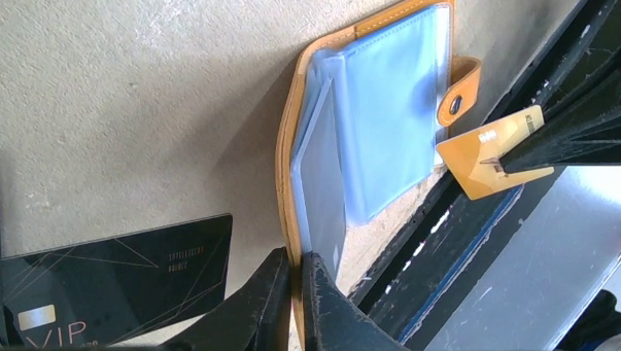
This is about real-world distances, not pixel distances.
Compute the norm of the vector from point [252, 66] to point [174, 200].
5.8 cm.
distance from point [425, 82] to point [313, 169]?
8.6 cm.
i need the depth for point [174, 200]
16.9 cm.
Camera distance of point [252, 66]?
16.2 cm.
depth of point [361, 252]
26.3 cm.
